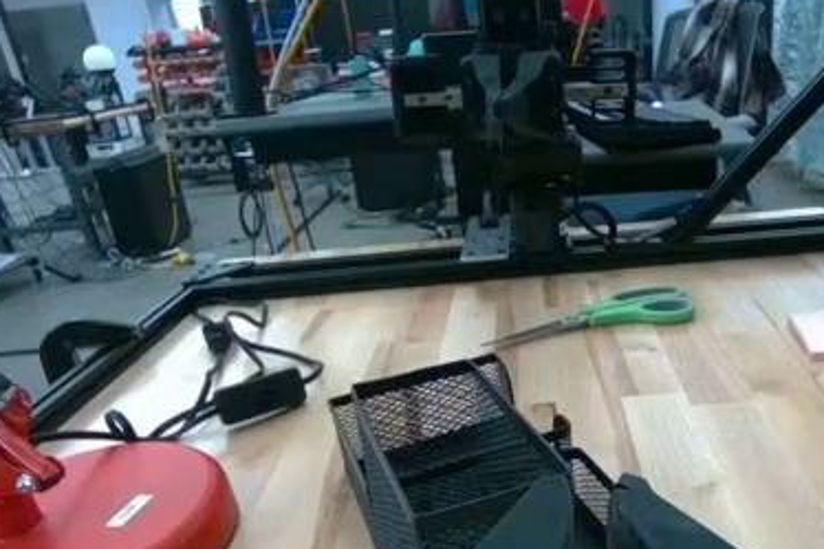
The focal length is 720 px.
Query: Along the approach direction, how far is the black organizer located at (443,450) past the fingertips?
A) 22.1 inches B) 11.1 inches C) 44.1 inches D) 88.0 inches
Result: B) 11.1 inches
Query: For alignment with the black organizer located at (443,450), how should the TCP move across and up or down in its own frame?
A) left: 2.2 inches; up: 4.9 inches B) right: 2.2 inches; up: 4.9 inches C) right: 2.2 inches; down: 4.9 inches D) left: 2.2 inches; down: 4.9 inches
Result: D) left: 2.2 inches; down: 4.9 inches
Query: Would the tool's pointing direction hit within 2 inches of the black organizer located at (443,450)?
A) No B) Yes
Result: A) No
